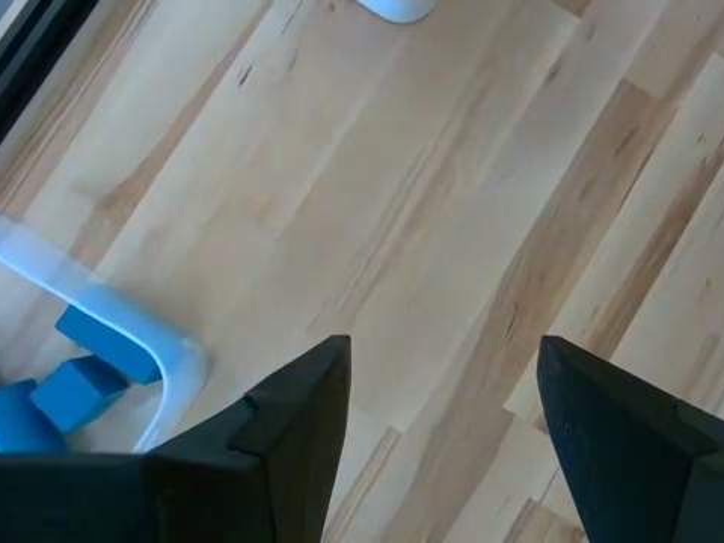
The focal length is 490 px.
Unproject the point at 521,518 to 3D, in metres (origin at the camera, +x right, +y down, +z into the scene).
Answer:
(0.102, 0.158, 0.301)

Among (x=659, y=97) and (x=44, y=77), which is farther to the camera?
(x=44, y=77)

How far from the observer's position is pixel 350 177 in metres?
0.320

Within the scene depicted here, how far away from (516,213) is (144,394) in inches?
10.37

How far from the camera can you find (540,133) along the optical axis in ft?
1.030

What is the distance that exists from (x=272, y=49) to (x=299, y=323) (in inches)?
7.12

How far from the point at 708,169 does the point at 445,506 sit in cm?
28.2

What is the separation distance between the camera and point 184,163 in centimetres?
32.7

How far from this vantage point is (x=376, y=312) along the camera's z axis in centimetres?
31.4

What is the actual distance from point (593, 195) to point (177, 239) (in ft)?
0.894

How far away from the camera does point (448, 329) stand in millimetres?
311

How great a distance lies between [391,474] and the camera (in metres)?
0.308

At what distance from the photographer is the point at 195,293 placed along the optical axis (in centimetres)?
32.2

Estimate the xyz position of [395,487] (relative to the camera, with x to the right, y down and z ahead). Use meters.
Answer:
(0.022, 0.137, 0.307)

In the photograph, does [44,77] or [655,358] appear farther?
[44,77]

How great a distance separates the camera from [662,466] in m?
0.061
